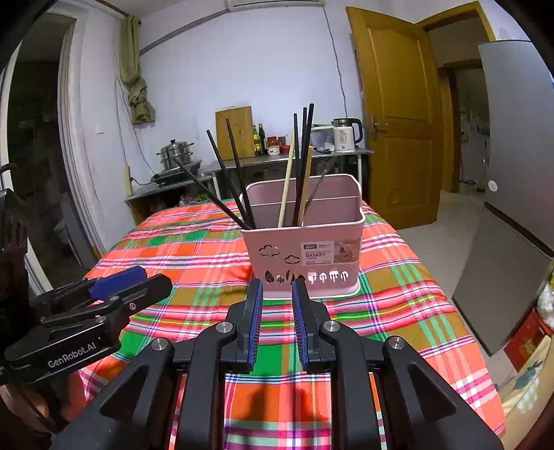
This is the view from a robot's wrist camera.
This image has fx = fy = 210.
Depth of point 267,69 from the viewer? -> 1.38 m
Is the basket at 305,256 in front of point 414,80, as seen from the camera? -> yes
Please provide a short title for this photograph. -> Pink Container on a Striped Tablecloth
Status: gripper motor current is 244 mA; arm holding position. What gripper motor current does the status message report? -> 244 mA
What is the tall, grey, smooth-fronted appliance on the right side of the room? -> A refrigerator
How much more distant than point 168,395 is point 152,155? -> 1.58 m
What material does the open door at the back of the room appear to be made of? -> Wood
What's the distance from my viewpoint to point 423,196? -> 1.56 m
